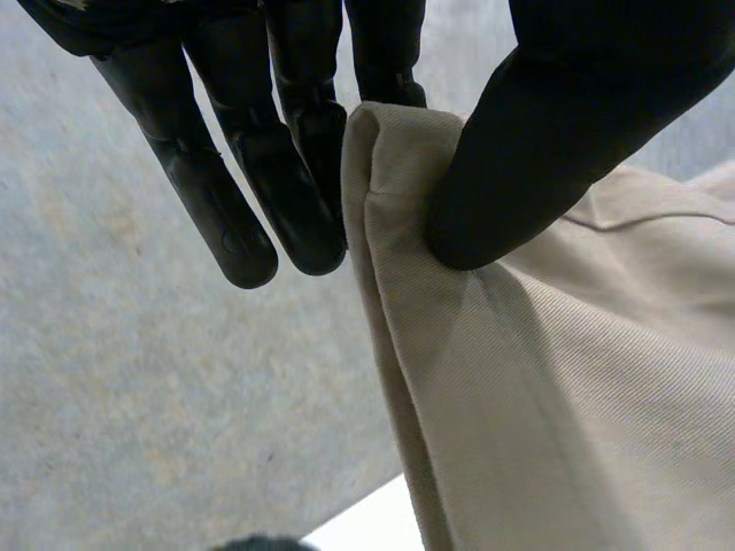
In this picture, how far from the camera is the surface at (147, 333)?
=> 487 millimeters
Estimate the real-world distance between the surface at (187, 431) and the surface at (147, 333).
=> 116 millimeters
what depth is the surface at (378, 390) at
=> 573 millimeters
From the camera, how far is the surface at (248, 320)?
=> 526 millimeters
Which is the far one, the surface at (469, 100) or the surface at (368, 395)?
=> The surface at (469, 100)
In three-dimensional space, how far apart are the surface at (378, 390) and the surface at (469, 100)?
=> 443 millimeters
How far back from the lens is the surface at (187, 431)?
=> 491 millimeters
